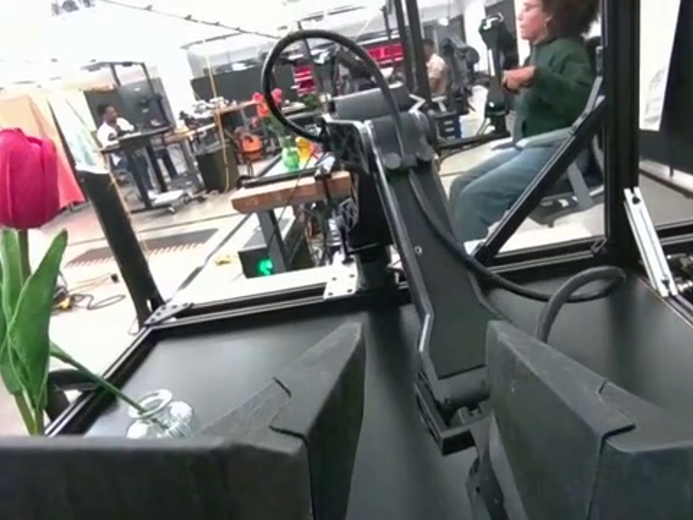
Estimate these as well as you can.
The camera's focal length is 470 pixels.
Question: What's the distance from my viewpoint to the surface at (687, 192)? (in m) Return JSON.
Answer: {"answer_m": 2.940}

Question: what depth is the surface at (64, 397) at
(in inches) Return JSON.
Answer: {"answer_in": 25.6}

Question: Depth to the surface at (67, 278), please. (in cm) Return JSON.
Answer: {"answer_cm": 408.6}

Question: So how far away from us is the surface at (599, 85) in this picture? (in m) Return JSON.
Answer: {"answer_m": 0.573}

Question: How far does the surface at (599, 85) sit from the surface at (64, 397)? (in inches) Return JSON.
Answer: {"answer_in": 32.0}

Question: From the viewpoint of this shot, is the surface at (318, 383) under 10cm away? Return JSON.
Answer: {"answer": true}

